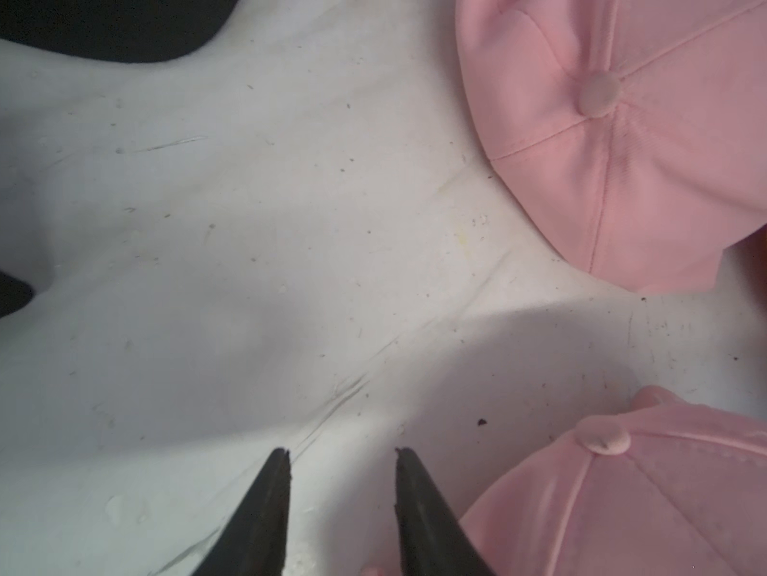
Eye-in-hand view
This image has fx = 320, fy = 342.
Aligning with the pink cap @ (675, 486). Lateral correction? Vertical correction, in centimetres? Round it.
Answer:
10 to the right, 1 down
